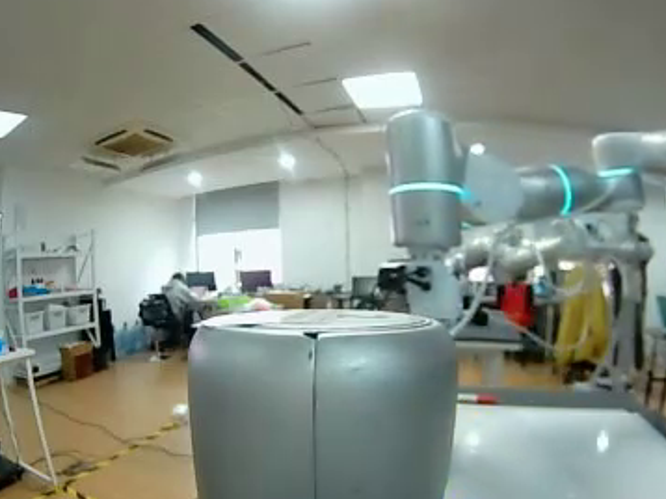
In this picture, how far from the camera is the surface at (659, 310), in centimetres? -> About 189.9 cm.
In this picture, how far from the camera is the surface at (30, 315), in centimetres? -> About 336.1 cm.
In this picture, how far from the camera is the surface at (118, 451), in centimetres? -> About 190.7 cm.
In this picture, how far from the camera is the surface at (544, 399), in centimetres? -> About 65.6 cm.
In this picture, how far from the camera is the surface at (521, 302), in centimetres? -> About 401.7 cm.
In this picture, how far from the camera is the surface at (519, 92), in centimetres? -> About 301.6 cm.
